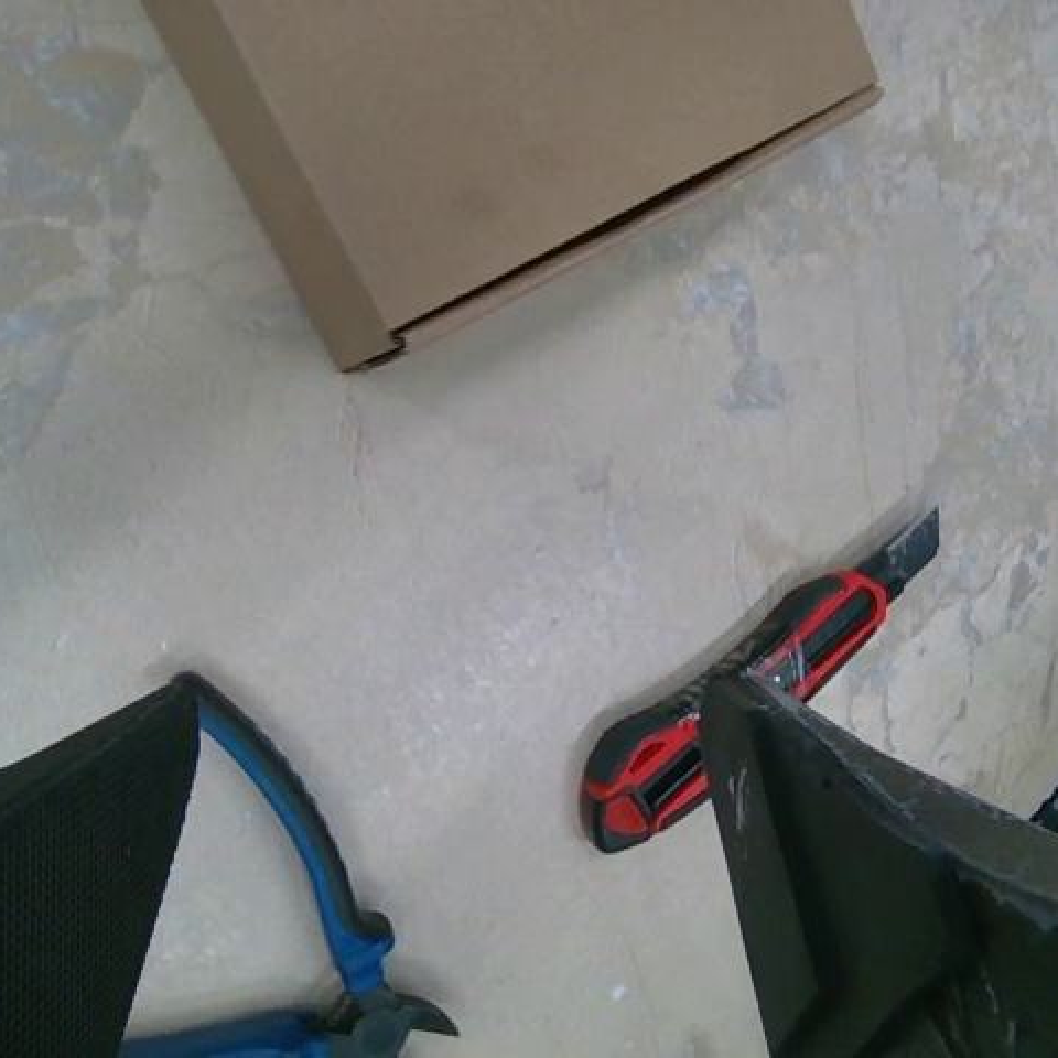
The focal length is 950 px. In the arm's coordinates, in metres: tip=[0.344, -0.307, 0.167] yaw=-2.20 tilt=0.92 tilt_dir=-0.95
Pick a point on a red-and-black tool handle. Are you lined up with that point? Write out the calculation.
Red-and-black tool handle: pixel (646, 781)
Going straight down, the gripper lands at: (289, 621)
Error right in the picture: about 0.120 m
Error up in the picture: about -0.056 m
Picture right, in the arm's axes = (cos(yaw), sin(yaw)) = (cos(-2.20), sin(-2.20)) = (-0.589, -0.808)
Picture up, in the arm's axes = (-sin(yaw), cos(yaw)) = (0.808, -0.589)
Move = error right * picture right + error up * picture up = 0.120 * (-0.589, -0.808) + (-0.056) * (0.808, -0.589) = (-0.116, -0.064) m
New position = tip + move = (0.344, -0.307) + (-0.116, -0.064) = (0.228, -0.371) m
Length of the move = sqrt((-0.116)^2 + (-0.064)^2) = 0.132 m
Lined up (within 0.02 m)? 0.132 >= 0.02, so no
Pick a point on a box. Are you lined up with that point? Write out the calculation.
Box: pixel (457, 137)
Going straight down, the gripper lands at: (289, 621)
Error right in the picture: about 0.029 m
Error up in the picture: about 0.128 m
Picture right, in the arm's axes = (cos(yaw), sin(yaw)) = (cos(-2.20), sin(-2.20)) = (-0.589, -0.808)
Picture up, in the arm's axes = (-sin(yaw), cos(yaw)) = (0.808, -0.589)
Move = error right * picture right + error up * picture up = 0.029 * (-0.589, -0.808) + 0.128 * (0.808, -0.589) = (0.086, -0.099) m
New position = tip + move = (0.344, -0.307) + (0.086, -0.099) = (0.430, -0.406) m
Length of the move = sqrt(0.086^2 + (-0.099)^2) = 0.131 m
Lined up (within 0.02 m)? 0.131 >= 0.02, so no
